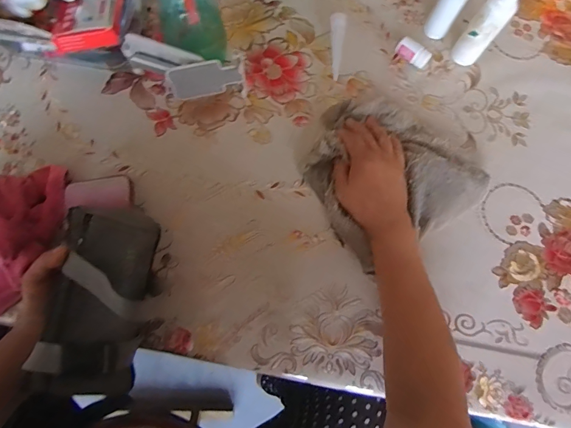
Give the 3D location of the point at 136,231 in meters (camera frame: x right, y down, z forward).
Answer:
(-0.151, 0.018, 0.363)

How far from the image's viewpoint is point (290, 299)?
432mm

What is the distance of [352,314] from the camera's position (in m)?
0.433

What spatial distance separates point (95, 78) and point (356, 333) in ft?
1.580

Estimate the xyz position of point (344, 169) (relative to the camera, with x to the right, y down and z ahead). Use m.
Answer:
(0.072, -0.055, 0.445)

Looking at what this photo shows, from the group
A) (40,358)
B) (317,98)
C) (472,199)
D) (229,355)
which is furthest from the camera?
(317,98)

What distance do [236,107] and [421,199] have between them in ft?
0.899

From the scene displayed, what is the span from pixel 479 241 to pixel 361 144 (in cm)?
19.5

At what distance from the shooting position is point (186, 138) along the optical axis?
481 millimetres

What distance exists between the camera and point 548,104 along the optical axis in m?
0.521

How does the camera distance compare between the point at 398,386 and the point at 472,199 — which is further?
the point at 472,199

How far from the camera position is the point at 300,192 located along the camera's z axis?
46.9 cm

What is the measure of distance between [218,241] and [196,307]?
84 millimetres

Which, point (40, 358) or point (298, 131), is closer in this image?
point (40, 358)

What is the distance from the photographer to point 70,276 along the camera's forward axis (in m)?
0.359

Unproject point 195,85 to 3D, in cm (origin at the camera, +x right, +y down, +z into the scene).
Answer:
(-12.3, -17.6, 49.3)

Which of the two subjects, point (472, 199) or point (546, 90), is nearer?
point (472, 199)

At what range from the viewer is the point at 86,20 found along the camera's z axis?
0.426m

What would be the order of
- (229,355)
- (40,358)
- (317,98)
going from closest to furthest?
1. (40,358)
2. (229,355)
3. (317,98)

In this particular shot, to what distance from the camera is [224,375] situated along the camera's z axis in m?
0.884

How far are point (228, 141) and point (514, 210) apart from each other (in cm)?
38.8

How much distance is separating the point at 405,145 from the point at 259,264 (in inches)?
9.58

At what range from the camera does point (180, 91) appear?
492 millimetres
